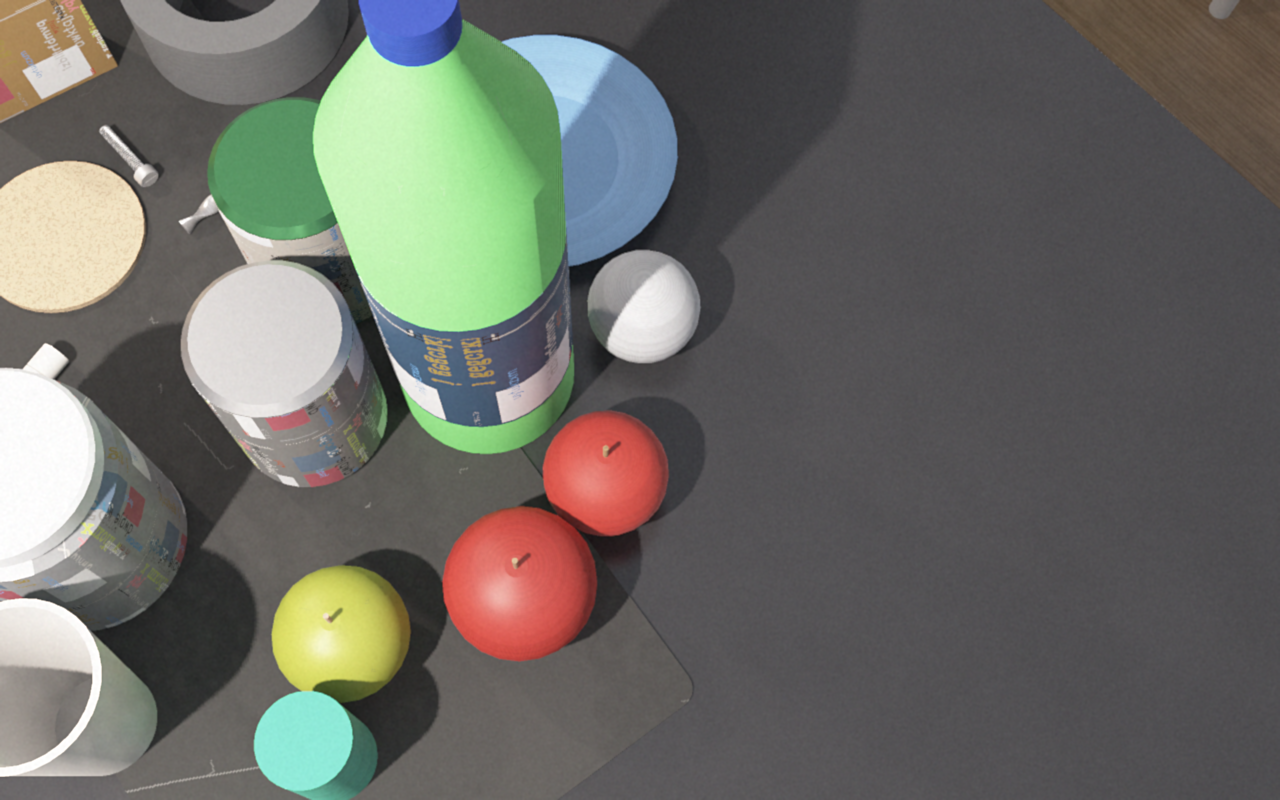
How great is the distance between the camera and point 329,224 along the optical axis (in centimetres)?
62.4

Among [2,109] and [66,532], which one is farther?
[2,109]

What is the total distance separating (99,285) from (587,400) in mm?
261

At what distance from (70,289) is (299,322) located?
19.1 cm

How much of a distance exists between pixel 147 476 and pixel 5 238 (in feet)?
0.64

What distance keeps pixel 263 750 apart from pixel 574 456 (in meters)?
0.19

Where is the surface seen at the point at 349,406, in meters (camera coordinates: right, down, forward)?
(-0.131, 0.003, 0.631)

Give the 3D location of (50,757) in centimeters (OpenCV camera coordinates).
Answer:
(-22.8, 13.8, 53.9)

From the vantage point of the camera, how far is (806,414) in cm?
71.4

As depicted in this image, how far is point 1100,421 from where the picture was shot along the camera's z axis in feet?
2.35

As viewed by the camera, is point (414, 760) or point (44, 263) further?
point (44, 263)

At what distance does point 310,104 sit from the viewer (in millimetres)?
642

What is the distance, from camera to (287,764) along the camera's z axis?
0.58 m

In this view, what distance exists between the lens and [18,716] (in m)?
0.61

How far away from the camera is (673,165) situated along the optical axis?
2.447ft

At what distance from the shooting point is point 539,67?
0.77 m
